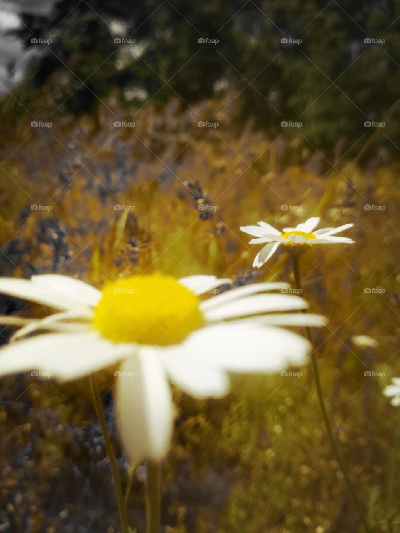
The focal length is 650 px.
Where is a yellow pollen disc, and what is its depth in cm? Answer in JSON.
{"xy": [147, 310], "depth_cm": 8.3}
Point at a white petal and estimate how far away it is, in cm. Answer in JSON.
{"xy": [238, 349], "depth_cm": 7.6}
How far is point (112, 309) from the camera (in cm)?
8.4
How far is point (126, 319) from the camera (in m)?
0.082
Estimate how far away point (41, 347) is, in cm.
7.7
